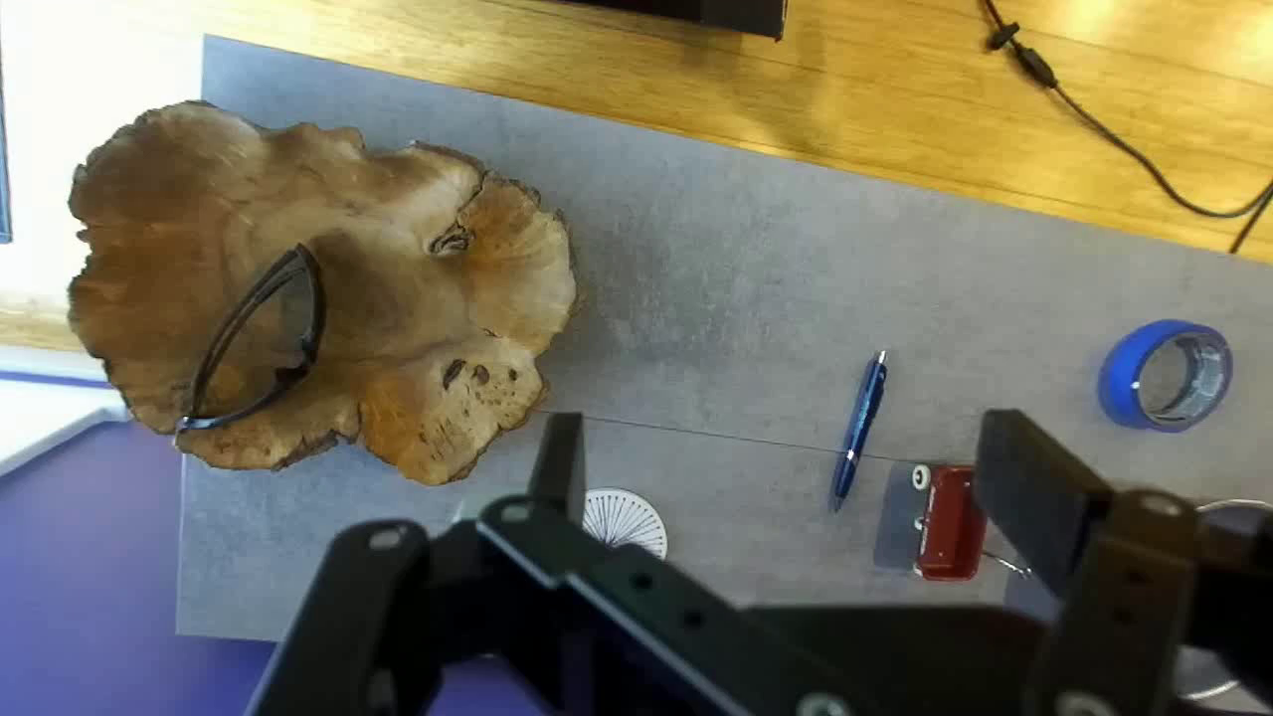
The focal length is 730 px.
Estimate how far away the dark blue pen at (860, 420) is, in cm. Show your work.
True size ≈ 14.1 cm
Endpoints: (831, 510), (884, 351)
Apparent size = √((884 - 831)² + (510 - 351)²) = 168 px
Depth = focal length × true size / apparent size = 730 × 14.1 / 168 = 61.3 cm
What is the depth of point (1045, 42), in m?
1.37
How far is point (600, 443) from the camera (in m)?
0.58
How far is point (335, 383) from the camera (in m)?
0.51
